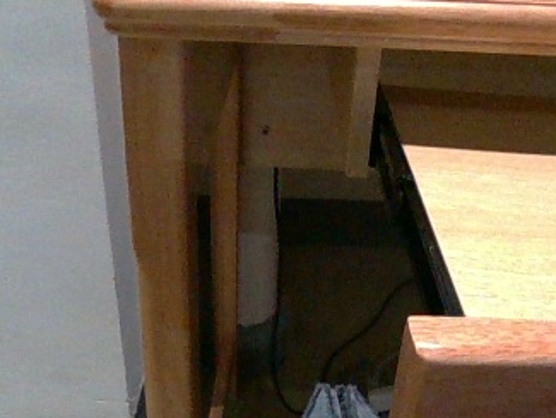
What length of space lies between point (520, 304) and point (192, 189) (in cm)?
24.7

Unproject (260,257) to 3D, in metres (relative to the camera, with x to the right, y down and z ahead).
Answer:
(-0.027, 0.077, 1.063)

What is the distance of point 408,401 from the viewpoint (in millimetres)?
201

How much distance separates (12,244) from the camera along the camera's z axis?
2.487 feet

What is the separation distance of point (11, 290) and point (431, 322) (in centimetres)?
68.9

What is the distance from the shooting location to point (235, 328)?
109.7 cm

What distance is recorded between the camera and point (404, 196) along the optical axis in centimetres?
33.2

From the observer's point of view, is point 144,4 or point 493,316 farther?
point 144,4

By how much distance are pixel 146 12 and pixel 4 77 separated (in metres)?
0.380

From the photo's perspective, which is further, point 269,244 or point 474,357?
point 269,244

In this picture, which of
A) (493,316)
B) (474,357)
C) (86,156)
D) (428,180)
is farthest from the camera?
(86,156)

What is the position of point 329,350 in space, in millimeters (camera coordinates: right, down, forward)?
(94, 259, 1239)

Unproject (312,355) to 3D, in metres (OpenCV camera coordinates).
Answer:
(0.062, 0.266, 1.227)

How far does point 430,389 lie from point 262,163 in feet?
2.426

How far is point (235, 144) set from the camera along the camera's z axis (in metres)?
0.897

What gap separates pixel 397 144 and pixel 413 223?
0.072 meters

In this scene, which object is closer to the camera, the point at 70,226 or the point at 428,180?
the point at 428,180

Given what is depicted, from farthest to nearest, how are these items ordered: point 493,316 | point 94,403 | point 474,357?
point 94,403, point 493,316, point 474,357

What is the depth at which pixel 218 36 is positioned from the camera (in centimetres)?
35.9

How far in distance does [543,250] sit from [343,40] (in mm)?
148

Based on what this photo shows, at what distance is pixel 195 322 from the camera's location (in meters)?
0.496

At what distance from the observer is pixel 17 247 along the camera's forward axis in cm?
76.1

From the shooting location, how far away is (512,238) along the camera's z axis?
0.294 m
